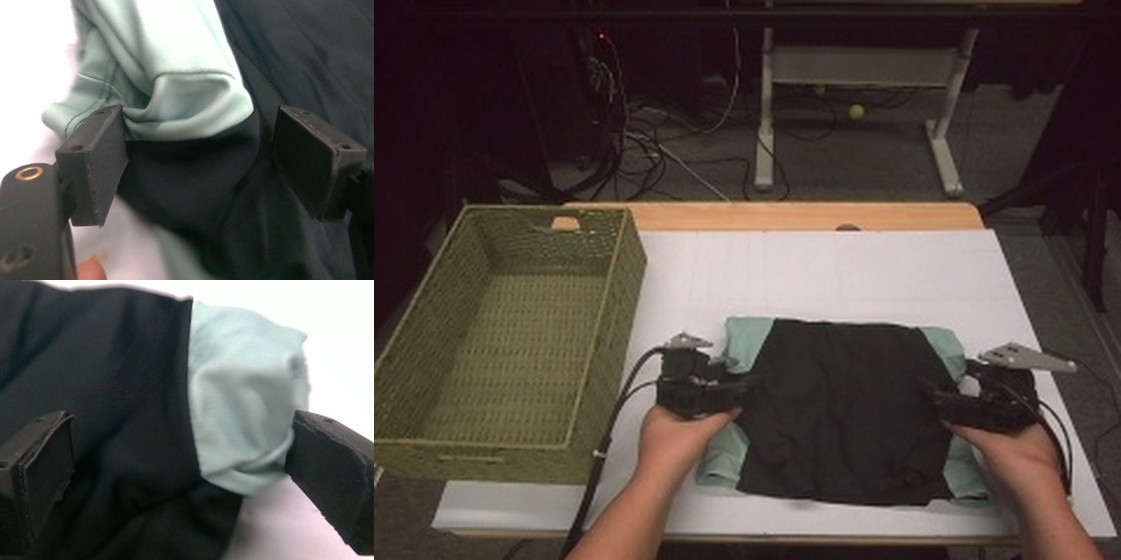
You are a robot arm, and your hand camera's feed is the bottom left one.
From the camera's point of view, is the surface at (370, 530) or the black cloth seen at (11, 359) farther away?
The black cloth seen at (11, 359)
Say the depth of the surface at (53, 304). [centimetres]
19.4 centimeters
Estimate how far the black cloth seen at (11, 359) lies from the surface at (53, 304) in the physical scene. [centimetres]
5.0 centimeters
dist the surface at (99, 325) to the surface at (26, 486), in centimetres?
13.8 centimeters
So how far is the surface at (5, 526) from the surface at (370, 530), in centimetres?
8.8 centimeters
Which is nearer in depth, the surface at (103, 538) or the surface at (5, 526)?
The surface at (5, 526)
